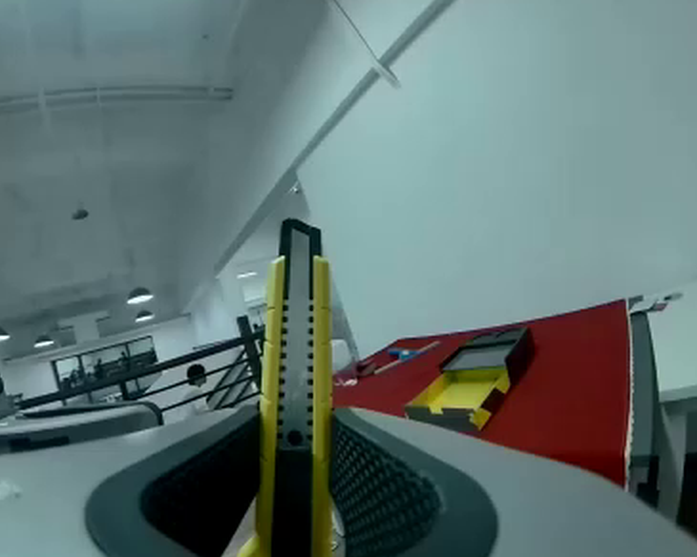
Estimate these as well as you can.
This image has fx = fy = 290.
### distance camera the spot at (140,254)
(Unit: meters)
It's 4.81 meters away.

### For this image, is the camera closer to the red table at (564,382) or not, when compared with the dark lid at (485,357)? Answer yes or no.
yes

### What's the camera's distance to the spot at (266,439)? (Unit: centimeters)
Somewhere near 10 centimeters.

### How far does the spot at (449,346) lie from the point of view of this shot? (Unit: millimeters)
I'd say 1211 millimeters.

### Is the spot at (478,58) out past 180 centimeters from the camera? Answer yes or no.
no

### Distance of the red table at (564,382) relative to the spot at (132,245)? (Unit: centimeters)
I get 606 centimeters.

